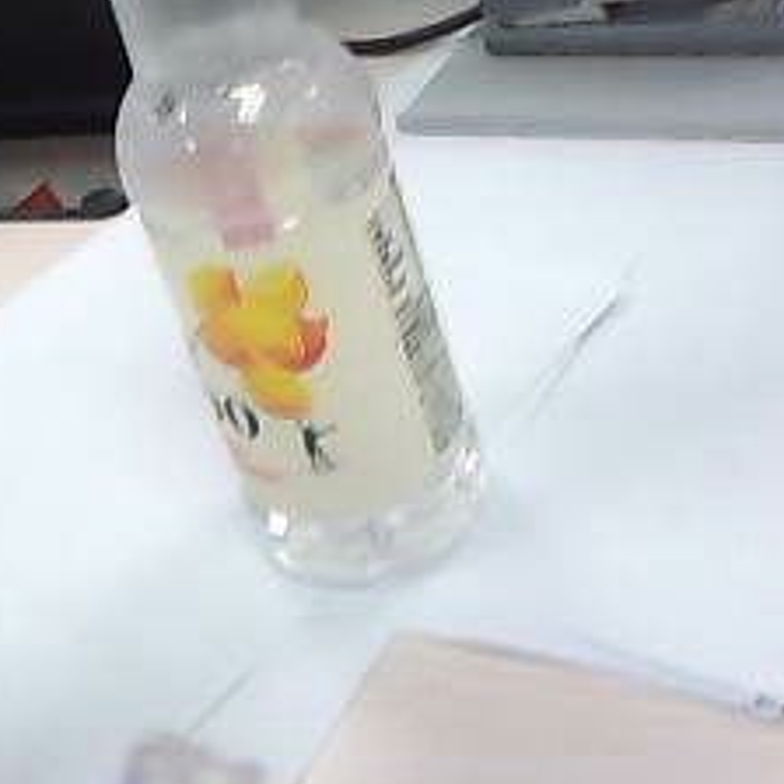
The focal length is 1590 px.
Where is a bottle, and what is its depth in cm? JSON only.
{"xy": [257, 162], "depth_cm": 35.7}
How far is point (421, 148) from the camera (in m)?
0.60
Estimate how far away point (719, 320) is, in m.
0.46
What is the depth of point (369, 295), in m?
0.37
